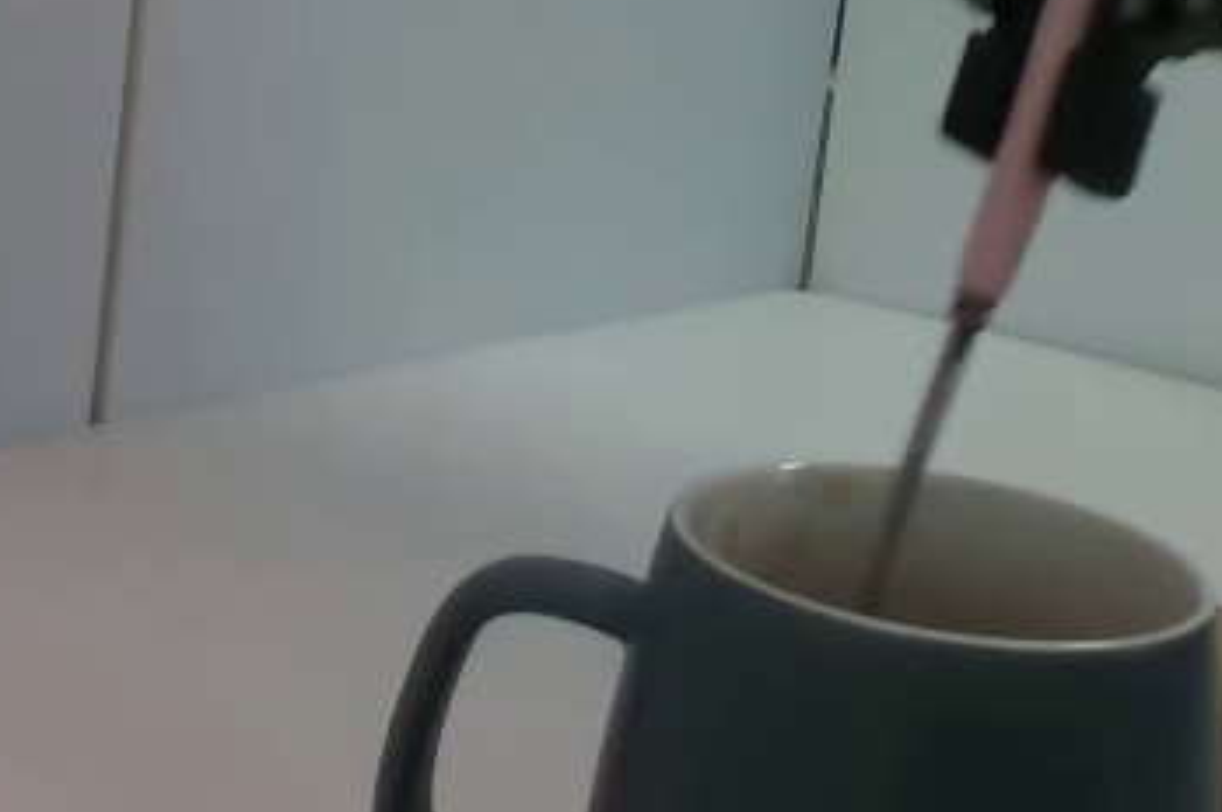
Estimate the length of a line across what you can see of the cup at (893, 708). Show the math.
Physical size: about 12.0 cm
Edge pixels: (397, 708), (1220, 708)
Size in pixels = 1220 - 397 = 823 px
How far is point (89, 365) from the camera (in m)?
0.622
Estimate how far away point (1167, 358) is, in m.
0.919
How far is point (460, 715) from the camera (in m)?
0.457
